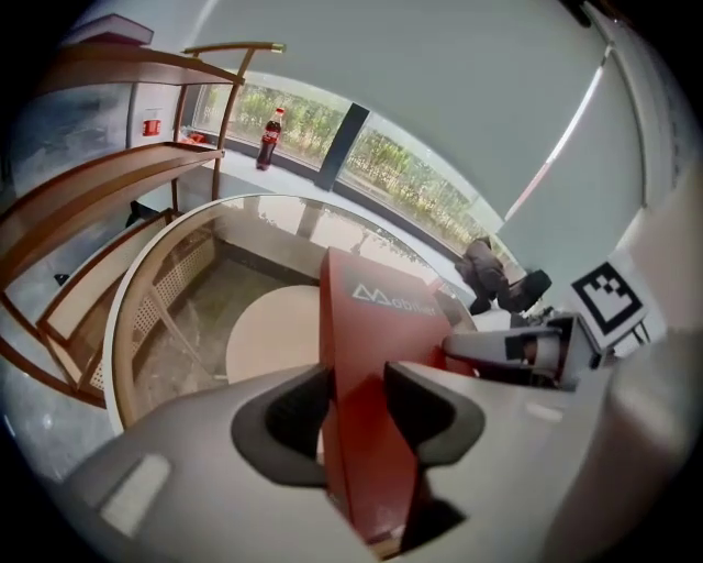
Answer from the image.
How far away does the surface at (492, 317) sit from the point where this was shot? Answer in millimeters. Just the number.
674

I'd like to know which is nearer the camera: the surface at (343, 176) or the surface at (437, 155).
surface at (437, 155)

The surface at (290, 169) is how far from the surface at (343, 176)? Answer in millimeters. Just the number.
247

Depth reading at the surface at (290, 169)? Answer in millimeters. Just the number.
631

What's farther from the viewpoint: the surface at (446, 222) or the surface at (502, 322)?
surface at (446, 222)

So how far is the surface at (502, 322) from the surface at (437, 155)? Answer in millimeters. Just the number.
811

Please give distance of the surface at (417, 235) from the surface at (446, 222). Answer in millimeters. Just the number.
219

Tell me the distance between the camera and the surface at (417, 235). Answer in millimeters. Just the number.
833

